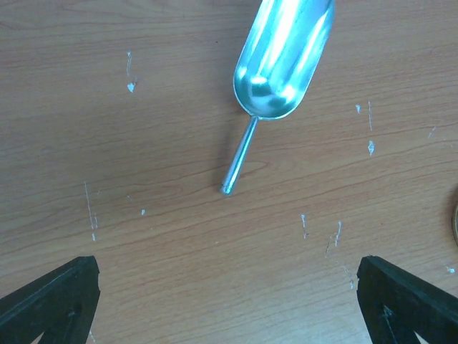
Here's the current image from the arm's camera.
Hey, is the hand aimed at the metal scoop @ (279, 59) to within about 3 cm? (yes/no)
Answer: no
Forward distance along the tool axis, fingertips to the metal scoop @ (279, 59)? Tell me briefly.
Answer: Close to 15.3 cm.
